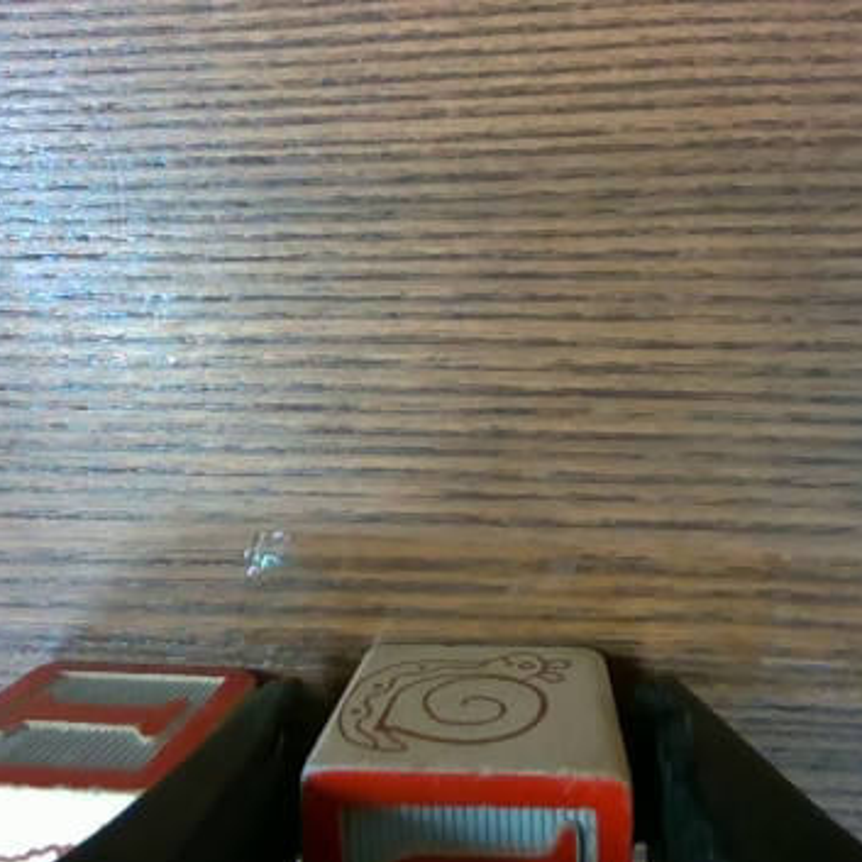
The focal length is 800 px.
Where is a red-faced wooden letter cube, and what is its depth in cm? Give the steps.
Position in the image: (465, 770)
Edge pixels: (308, 761), (626, 761)
Size in the image = 626 - 308 = 318 px
True size ≈ 3.0 cm
Depth = focal length · true size / size in the image = 800 · 3.0 / 318 = 7.5 cm
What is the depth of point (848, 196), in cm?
9.1
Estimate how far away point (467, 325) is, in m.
0.10
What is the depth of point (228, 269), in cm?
9.7
